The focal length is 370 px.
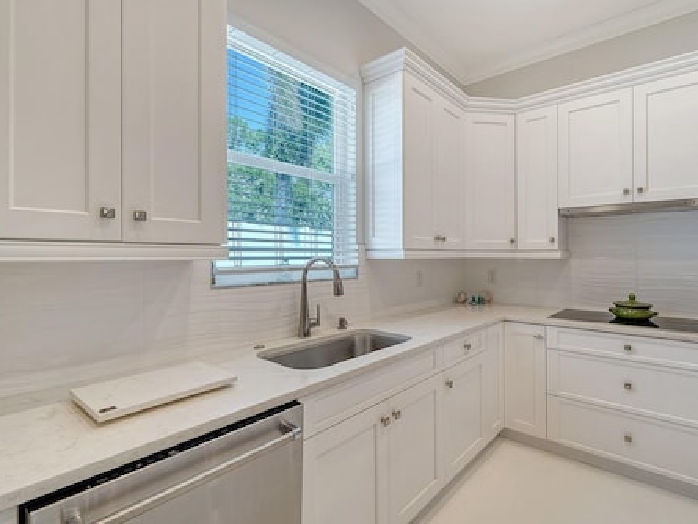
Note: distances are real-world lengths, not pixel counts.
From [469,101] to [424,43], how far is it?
0.60 m

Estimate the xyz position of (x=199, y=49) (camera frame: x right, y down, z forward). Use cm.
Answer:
(-49, -73, 136)

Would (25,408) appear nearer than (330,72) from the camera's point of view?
Yes

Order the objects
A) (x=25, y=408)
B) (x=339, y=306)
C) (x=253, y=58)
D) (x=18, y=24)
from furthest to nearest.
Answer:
(x=339, y=306)
(x=253, y=58)
(x=25, y=408)
(x=18, y=24)

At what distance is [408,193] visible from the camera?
2.26 meters

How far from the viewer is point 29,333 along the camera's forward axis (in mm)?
1339

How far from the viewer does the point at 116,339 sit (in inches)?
58.7

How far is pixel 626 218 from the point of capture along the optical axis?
242cm

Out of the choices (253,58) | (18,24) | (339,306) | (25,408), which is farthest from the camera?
(339,306)

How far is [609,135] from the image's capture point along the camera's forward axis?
2.26m

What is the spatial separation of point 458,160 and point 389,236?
903 millimetres

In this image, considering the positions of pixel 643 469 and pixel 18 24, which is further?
pixel 643 469

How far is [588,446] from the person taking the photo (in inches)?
85.0

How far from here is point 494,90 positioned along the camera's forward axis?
3162 millimetres

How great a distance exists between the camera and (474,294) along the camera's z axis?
10.7 ft

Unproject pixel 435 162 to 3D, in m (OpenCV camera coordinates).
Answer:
(0.60, -0.68, 2.45)

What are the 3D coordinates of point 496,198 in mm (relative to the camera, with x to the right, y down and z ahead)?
(1165, -499, 2749)

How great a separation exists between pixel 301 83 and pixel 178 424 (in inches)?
70.8

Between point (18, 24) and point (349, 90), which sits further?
point (349, 90)

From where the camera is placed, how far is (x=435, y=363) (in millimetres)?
1879

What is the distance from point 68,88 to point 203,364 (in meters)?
0.94

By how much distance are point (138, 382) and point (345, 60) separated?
2030 millimetres

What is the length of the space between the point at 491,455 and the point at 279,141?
7.79 feet
